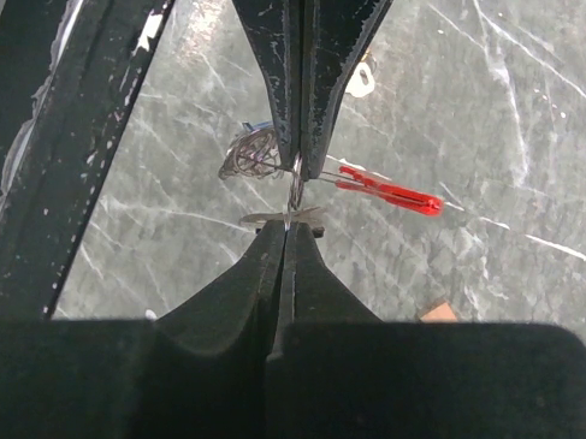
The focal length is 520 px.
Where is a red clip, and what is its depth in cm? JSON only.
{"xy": [426, 203], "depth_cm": 41.9}
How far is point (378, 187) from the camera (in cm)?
41.9
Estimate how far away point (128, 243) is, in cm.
41.7
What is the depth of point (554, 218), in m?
0.42
